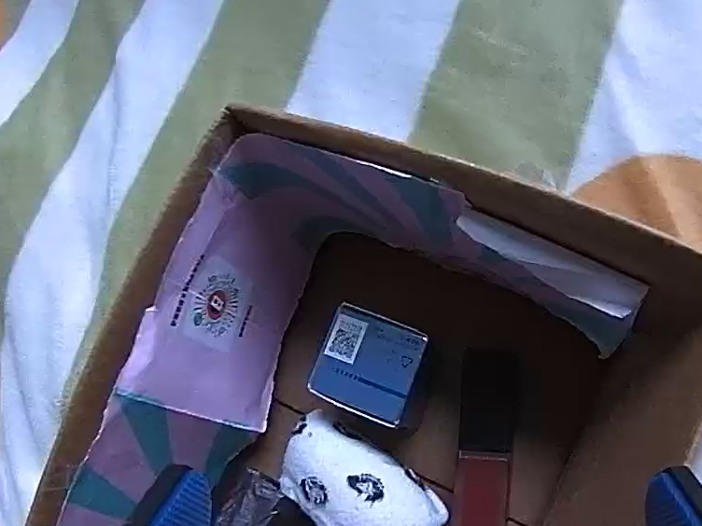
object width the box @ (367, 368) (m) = 0.039
